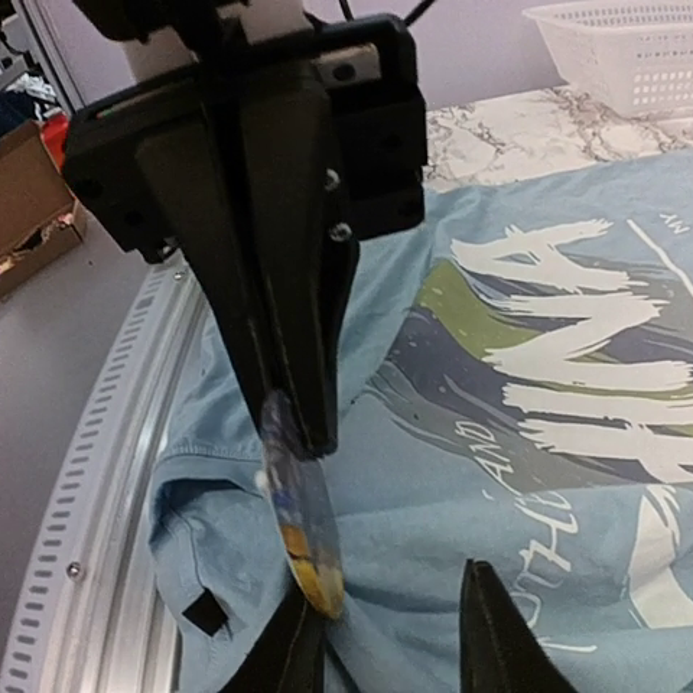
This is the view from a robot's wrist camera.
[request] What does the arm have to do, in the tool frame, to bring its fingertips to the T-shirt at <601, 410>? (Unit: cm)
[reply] Right: 10.5 cm, down: 3.6 cm, forward: 11.9 cm
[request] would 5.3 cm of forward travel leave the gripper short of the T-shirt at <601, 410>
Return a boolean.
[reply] True
